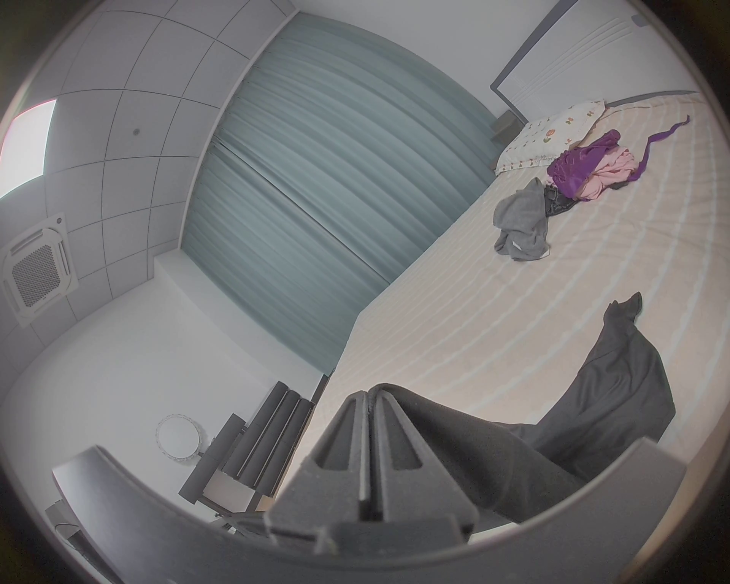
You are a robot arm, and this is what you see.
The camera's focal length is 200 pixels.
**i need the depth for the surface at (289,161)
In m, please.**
1.510 metres

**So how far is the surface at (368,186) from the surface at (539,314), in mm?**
1540 millimetres

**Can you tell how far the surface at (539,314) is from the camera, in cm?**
30.3 centimetres

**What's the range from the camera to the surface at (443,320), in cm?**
58.9 centimetres

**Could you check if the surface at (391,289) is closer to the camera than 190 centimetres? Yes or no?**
yes

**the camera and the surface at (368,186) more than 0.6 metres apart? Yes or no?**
yes

